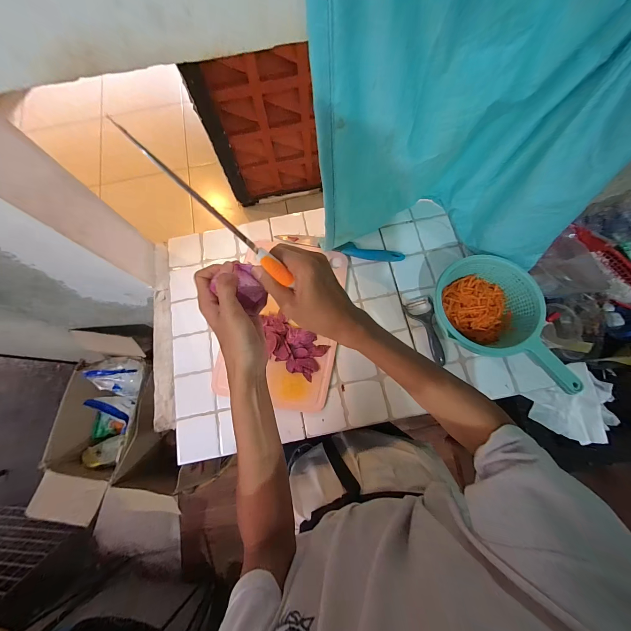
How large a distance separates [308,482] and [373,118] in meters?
0.58

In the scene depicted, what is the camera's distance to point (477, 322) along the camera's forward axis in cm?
51.6

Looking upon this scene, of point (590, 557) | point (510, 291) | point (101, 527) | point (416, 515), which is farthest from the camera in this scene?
point (101, 527)

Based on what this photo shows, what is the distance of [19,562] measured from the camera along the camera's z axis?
43.00 inches

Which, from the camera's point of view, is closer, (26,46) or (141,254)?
(26,46)

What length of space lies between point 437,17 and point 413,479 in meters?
0.57

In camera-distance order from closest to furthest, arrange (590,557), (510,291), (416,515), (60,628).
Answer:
(590,557)
(416,515)
(510,291)
(60,628)

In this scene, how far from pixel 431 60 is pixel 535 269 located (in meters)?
0.48

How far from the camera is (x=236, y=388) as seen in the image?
298mm

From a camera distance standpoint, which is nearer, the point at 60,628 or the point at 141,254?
the point at 141,254

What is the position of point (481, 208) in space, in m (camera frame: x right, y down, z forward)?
(0.319, -0.206, 0.518)

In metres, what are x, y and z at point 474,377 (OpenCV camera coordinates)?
(0.321, 0.124, 0.543)

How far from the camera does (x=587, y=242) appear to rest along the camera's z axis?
0.54 meters

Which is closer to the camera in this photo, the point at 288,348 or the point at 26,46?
the point at 26,46

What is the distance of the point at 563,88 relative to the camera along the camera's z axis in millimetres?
329

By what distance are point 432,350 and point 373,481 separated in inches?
10.45

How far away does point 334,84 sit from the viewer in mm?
266

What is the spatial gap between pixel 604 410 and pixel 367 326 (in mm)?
753

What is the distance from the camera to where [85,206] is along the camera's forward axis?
0.45m

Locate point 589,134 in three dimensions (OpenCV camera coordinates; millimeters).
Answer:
(328, -217, 323)

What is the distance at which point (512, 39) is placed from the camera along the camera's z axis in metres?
0.26

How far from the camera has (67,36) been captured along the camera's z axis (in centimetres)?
21.1
